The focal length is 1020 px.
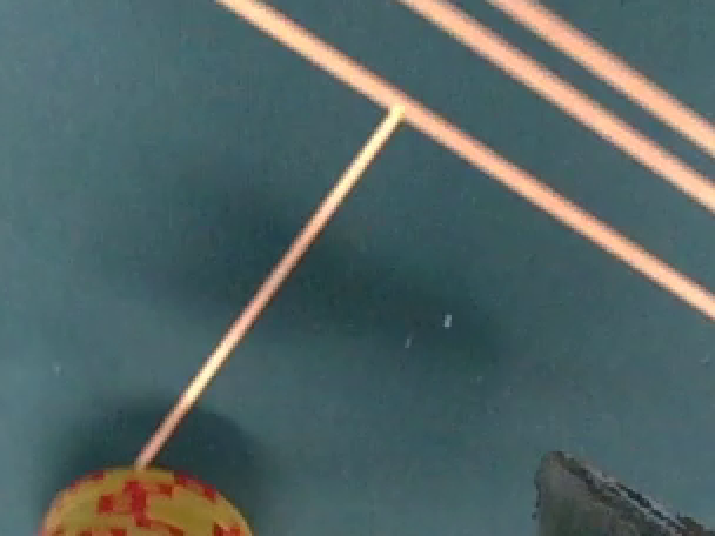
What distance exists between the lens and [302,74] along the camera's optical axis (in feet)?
0.465

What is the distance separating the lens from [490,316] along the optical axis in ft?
0.527

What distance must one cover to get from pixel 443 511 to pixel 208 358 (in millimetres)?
51

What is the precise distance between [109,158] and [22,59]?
0.018 metres

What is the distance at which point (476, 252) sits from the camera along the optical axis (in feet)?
0.508

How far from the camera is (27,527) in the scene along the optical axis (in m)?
0.183

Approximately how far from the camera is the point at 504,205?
15.1 centimetres

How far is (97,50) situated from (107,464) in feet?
0.244

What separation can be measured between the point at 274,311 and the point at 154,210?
0.025 m

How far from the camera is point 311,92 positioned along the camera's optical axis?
0.469ft

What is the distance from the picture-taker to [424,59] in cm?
14.1

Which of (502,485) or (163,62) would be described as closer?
(163,62)

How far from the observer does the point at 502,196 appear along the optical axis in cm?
15.1

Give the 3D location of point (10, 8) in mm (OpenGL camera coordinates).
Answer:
(-47, 35, -137)

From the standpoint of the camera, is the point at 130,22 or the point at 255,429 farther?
the point at 255,429

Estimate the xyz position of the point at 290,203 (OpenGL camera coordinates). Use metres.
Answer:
(-0.010, 0.009, -0.151)

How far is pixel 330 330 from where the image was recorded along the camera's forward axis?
162mm

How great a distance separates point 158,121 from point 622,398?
8.5cm

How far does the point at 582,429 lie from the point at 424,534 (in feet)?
0.114

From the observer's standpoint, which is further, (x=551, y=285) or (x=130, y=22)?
(x=551, y=285)

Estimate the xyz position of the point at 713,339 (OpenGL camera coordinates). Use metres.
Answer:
(0.054, -0.011, -0.162)
